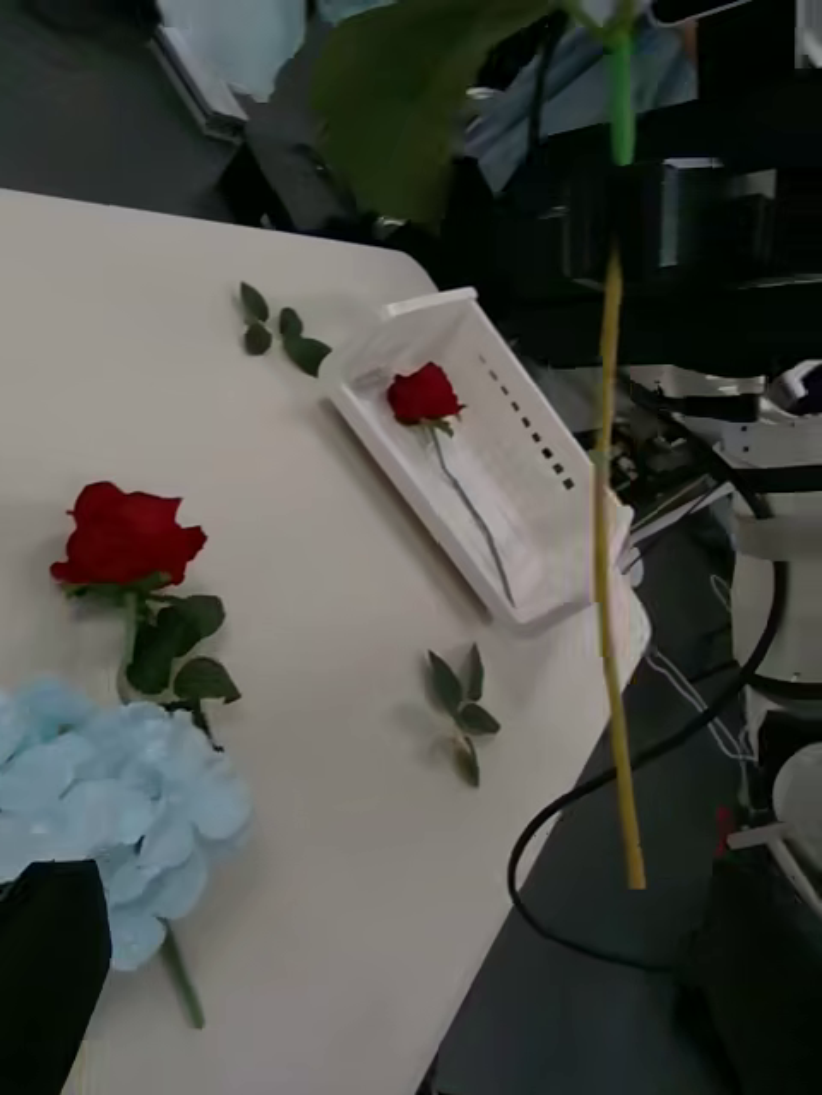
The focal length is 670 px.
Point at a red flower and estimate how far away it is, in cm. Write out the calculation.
Pixel: (112, 534)
Endpoints: (76, 530), (193, 557)
Size in pixels = sqrt((193 - 76)**2 + (557 - 530)**2) = 120 px
Real size ~ 7.1 cm
Depth = focal length * real size / size in pixels = 670 * 7.1 / 120 = 39.6 cm
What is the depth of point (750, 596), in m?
0.345
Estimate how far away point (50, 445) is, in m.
0.466
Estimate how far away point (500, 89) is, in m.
2.018
